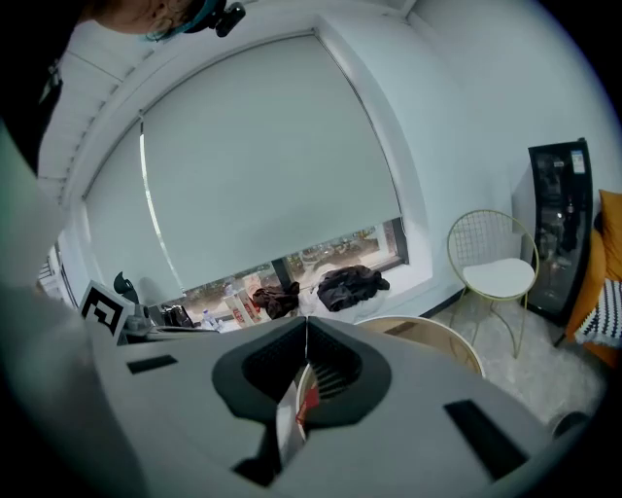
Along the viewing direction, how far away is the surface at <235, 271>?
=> Approx. 92.7 centimeters.
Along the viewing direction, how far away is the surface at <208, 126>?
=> Approx. 71.4 centimeters.
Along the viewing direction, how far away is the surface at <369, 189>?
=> Approx. 86.0 centimeters.
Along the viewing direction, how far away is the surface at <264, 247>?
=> Approx. 90.2 centimeters.
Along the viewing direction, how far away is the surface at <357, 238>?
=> Approx. 129.7 centimeters.
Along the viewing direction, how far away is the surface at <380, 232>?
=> Approx. 128.3 centimeters.
